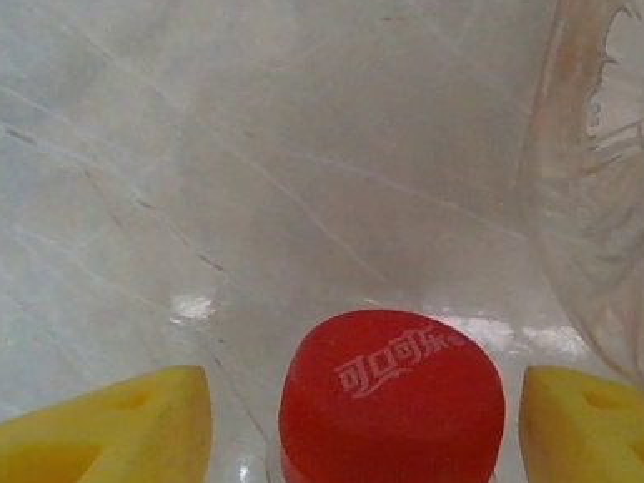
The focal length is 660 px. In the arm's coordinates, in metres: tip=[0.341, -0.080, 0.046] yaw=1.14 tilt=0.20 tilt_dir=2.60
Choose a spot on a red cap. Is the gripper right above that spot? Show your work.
Red cap: at (393, 408)
Going straight down, the gripper lands at: (365, 401)
Offset right in the picture ≈ 0.004 m
Offset up in the picture ≈ 0.006 m
Picture right, in the arm's axes = (cos(yaw), sin(yaw)) = (cos(1.14), sin(1.14)) = (0.418, 0.909)
Picture up, in the arm's axes = (-sin(yaw), cos(yaw)) = (-0.909, 0.418)
Move = offset right × picture right + offset up × picture up = 0.004 × (0.418, 0.909) + 0.006 × (-0.909, 0.418) = (-0.004, 0.006) m
New position = tip + move = (0.341, -0.080) + (-0.004, 0.006) = (0.337, -0.074) m
Length of the move = √((-0.004)² + 0.006²) = 0.007 m
Lined up (within 0.02 m)? 0.007 < 0.02, so yes
